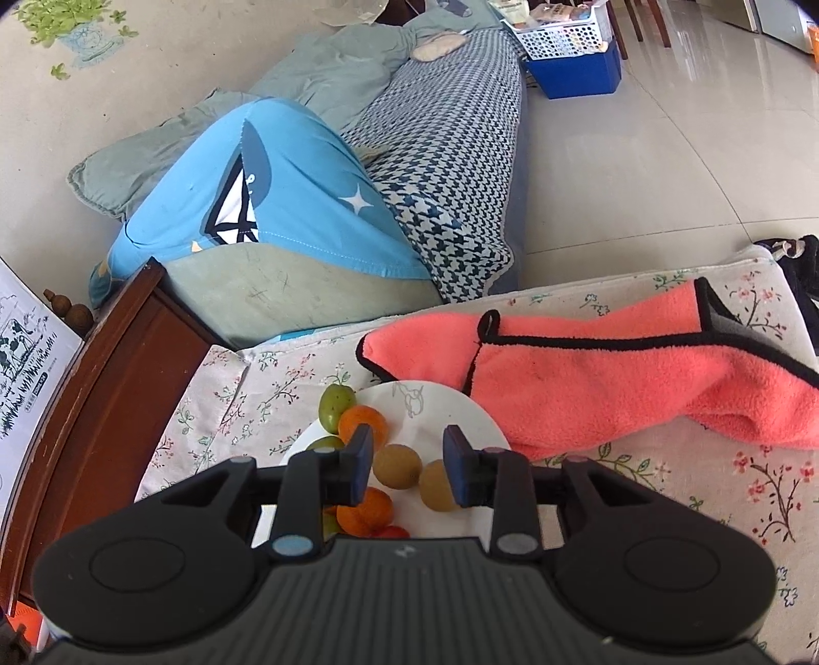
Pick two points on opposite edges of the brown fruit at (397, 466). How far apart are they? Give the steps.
Real size ≈ 2.7 cm
Opposite edges: (390, 488), (404, 445)
Size in the image = √((404 − 390)² + (488 − 445)²) = 45 px
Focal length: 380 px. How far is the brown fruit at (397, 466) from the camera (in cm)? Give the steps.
Depth = focal length × real size ÷ size in the image = 380 × 2.7 ÷ 45 = 22.8 cm
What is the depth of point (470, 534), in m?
0.178
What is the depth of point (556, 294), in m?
0.265
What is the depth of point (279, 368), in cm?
40.7
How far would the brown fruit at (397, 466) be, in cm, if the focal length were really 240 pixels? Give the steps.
Depth = focal length × real size ÷ size in the image = 240 × 2.7 ÷ 45 = 14.4 cm
